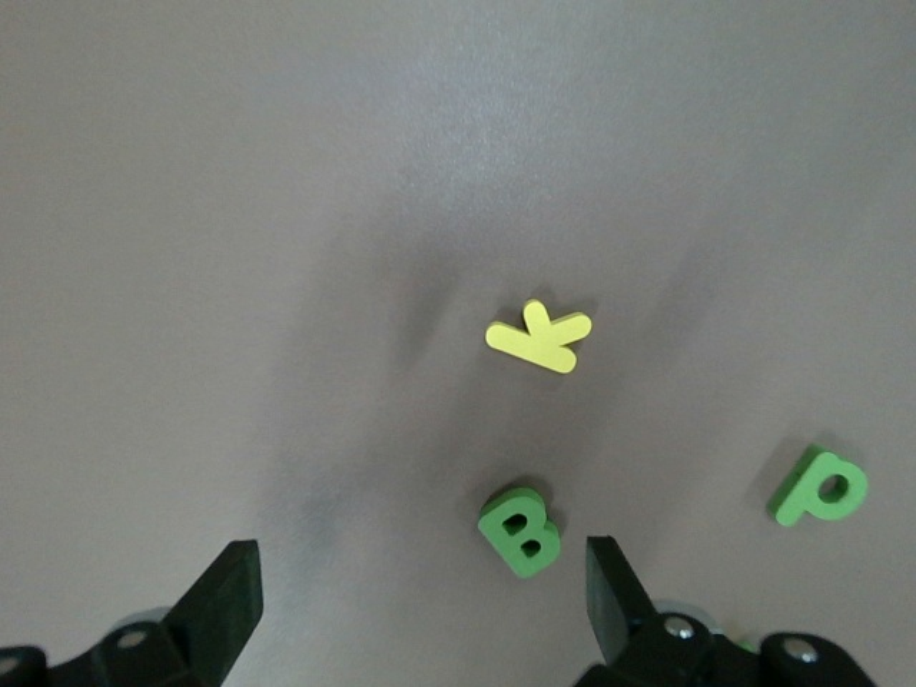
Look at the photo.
How far from the tips of my gripper is the green letter at (513, 523)? -> 61 millimeters.
